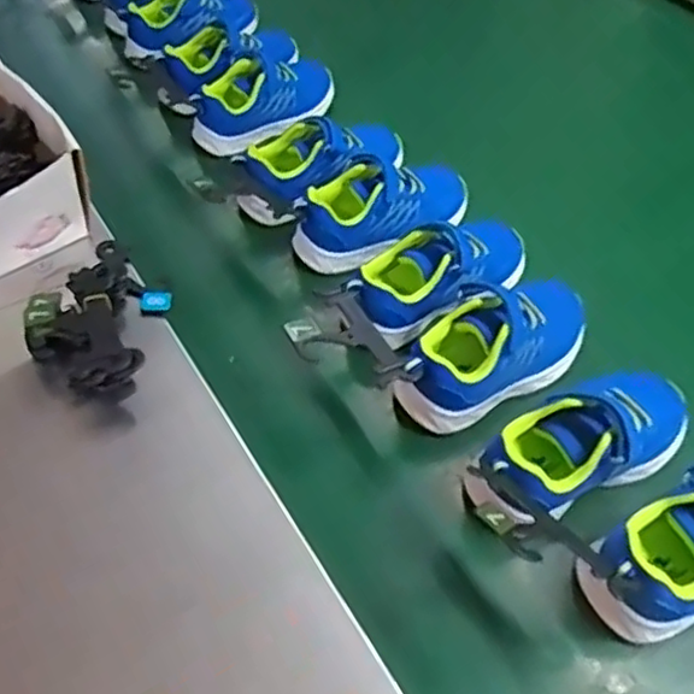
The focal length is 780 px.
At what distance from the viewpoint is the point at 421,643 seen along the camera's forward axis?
0.521 metres

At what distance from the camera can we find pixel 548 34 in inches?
51.43

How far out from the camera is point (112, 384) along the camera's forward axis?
1.789 feet

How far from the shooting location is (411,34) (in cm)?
137.1

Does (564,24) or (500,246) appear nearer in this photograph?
(500,246)

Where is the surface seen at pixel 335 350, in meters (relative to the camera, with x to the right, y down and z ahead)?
(-0.011, 0.001, 0.647)

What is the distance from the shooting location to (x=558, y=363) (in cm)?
60.7

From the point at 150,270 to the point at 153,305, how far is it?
7.4 centimetres

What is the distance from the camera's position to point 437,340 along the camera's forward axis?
23.10 inches

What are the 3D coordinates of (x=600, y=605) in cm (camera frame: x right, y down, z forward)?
(15.0, 15.3, 50.3)

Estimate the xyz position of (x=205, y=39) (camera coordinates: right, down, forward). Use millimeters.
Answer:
(-153, -333, 806)

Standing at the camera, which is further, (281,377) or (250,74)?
(250,74)

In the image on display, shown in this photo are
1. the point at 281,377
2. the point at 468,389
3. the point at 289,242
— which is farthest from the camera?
the point at 289,242

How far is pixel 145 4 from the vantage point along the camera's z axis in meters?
0.849

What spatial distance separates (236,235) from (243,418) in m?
0.201

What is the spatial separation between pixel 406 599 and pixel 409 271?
0.254m

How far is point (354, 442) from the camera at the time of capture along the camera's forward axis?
606 mm

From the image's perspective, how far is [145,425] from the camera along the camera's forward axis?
56.7 cm

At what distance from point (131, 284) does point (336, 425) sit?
20.0 cm

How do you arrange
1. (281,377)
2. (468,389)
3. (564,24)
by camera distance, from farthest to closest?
(564,24) → (281,377) → (468,389)

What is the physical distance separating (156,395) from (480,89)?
0.947 meters

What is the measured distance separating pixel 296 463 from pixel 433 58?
3.270ft

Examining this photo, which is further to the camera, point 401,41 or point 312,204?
point 401,41
